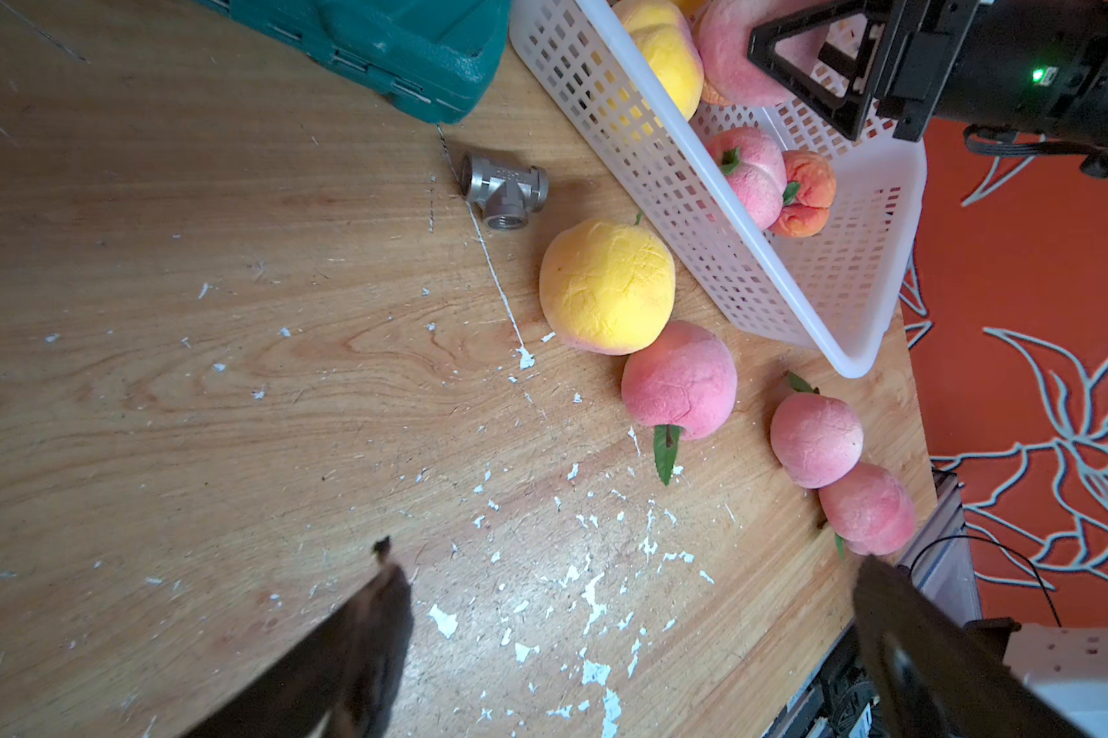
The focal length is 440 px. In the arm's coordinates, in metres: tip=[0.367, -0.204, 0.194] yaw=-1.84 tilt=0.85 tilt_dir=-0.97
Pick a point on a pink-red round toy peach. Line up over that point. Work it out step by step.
Pink-red round toy peach: at (869, 508)
Where the gripper would land: (428, 481)
Offset right in the picture ~ 0.359 m
Offset up in the picture ~ -0.047 m
Picture right, in the arm's axes = (cos(yaw), sin(yaw)) = (cos(-1.84), sin(-1.84)) = (-0.266, -0.964)
Picture up, in the arm's axes = (-sin(yaw), cos(yaw)) = (0.964, -0.266)
Move = offset right * picture right + offset up * picture up = 0.359 * (-0.266, -0.964) + (-0.047) * (0.964, -0.266) = (-0.141, -0.334) m
Goal = tip + move = (0.367, -0.204) + (-0.141, -0.334) = (0.226, -0.538) m
Distance to move = sqrt((-0.141)**2 + (-0.334)**2) = 0.363 m
Lined up before moving (within 0.02 m)? 0.363 >= 0.02, so no
